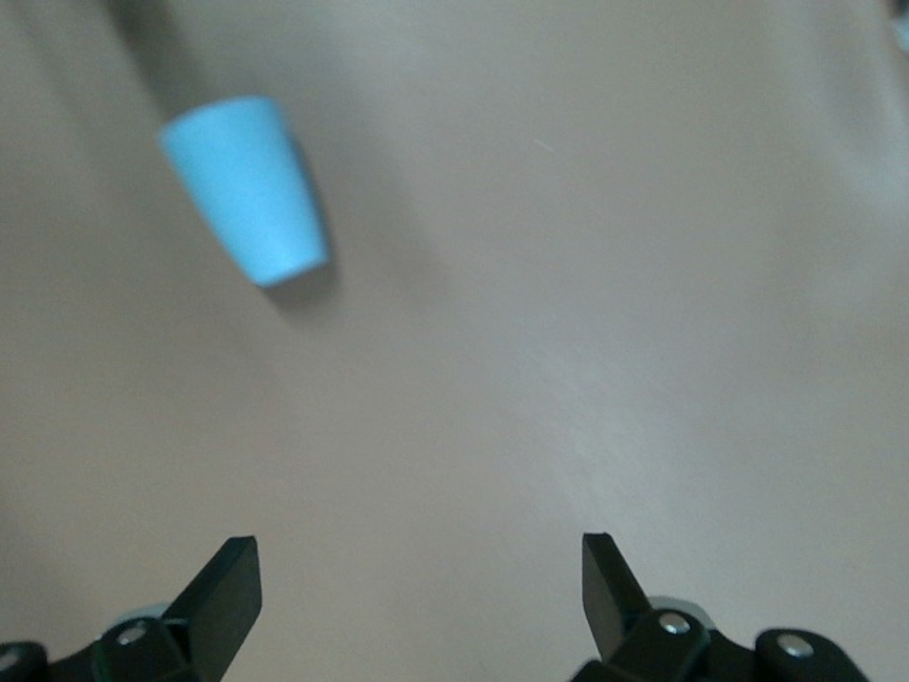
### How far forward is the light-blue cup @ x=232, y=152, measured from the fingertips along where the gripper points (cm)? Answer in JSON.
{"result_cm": 18.1}

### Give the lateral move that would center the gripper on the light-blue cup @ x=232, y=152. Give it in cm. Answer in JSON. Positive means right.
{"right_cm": -12.2}

